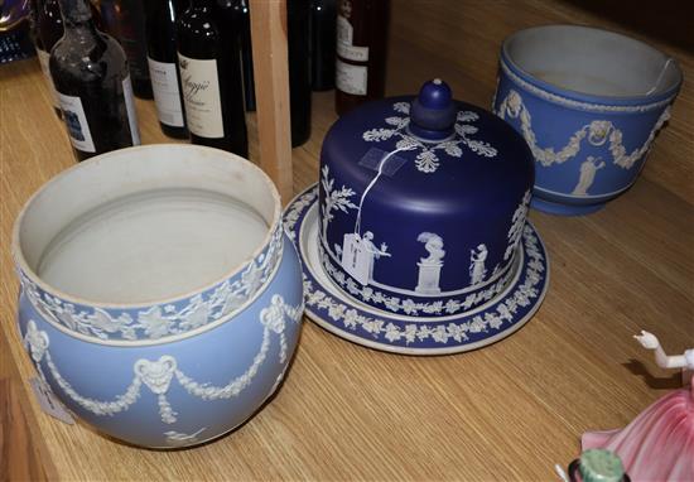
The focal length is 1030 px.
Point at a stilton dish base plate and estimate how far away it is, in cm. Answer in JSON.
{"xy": [403, 323], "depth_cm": 101.2}
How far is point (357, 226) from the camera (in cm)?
98.1
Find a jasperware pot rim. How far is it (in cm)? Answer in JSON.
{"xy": [170, 298], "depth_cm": 76.2}
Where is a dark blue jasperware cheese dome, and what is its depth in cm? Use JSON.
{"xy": [423, 203], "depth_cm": 93.9}
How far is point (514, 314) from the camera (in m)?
1.03
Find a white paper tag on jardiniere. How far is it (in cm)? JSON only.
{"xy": [49, 401], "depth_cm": 95.9}
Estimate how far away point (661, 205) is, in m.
1.23
